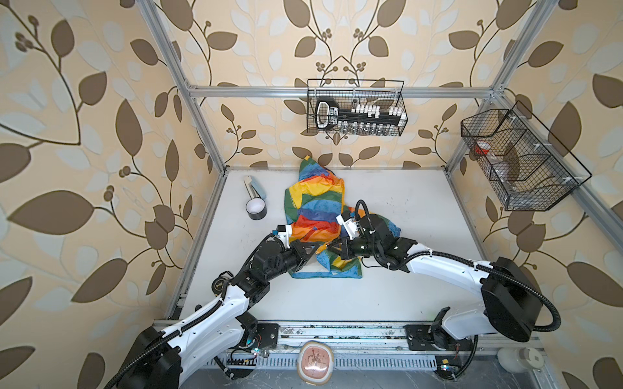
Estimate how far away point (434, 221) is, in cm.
103.0
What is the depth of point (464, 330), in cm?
58.7
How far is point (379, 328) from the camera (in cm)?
78.1
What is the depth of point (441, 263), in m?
0.529
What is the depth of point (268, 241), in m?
0.638
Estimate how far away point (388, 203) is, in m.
1.095
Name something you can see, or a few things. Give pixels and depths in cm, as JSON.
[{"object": "black tape roll", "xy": [256, 208], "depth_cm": 107.7}]
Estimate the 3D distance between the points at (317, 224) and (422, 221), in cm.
45.6
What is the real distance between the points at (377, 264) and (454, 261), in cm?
19.4
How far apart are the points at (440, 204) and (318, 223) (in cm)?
58.0
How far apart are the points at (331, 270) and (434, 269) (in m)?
0.347
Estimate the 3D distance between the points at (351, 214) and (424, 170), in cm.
67.5
